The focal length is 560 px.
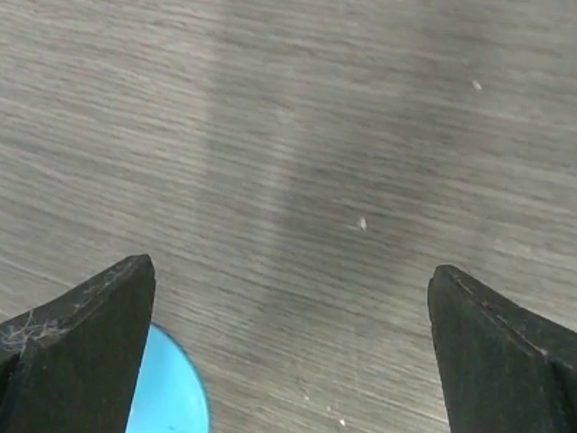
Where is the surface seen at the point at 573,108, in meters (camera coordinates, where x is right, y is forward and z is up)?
(0.077, 0.150, 0.029)

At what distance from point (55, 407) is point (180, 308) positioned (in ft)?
0.39

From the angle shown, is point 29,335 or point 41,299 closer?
point 29,335

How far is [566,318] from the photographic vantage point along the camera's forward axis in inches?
6.41

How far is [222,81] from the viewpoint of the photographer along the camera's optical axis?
18.6cm

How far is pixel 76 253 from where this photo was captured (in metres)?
0.22

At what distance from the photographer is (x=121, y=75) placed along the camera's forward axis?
0.20 metres

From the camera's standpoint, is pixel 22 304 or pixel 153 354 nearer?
pixel 153 354

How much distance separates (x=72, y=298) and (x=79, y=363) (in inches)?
0.63

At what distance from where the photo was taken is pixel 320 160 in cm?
17.9

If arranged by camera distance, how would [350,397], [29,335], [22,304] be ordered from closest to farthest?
[29,335] < [350,397] < [22,304]

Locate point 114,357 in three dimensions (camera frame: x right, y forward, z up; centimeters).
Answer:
(-3.7, 12.0, -3.0)

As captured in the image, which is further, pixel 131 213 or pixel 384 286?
pixel 131 213

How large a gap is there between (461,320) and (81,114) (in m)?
0.16

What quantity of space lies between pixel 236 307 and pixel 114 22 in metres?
0.11

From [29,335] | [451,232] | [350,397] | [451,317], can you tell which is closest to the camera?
[29,335]

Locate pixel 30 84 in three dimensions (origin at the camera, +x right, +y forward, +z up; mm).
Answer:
(-98, 215, 51)

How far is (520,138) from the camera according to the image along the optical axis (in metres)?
0.16

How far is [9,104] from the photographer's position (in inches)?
8.68

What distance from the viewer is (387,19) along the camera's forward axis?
0.16m

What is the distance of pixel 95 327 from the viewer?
0.11 metres

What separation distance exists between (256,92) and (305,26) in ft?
0.09
